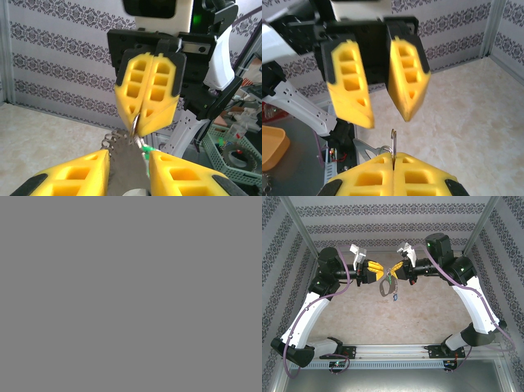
depth of the spot at pixel <343, 147> relative to the spot at pixel <493, 175>, how much more
(1) 10.6 cm
(2) 6.8 cm
(3) 16.5 cm
1
depth of the spot at pixel <499, 11> relative to the spot at pixel <439, 131>, how much more
(1) 11.1 cm
(2) 6.3 cm
(3) 19.7 cm
1
depth of the spot at pixel <484, 60> relative to the spot at pixel <268, 165>, how much more
(1) 12.5 cm
(2) 21.4 cm
2
How far is the spot at pixel <380, 187> from me, looking through this camera?
(1) 3.9 cm
(2) 2.6 cm
(3) 5.9 cm
(4) 8.7 cm
3
How far from the spot at pixel <439, 131> is the spot at pixel <268, 165>?
(1) 64.3 cm
(2) 6.9 cm
(3) 14.5 cm
(4) 30.5 cm
1
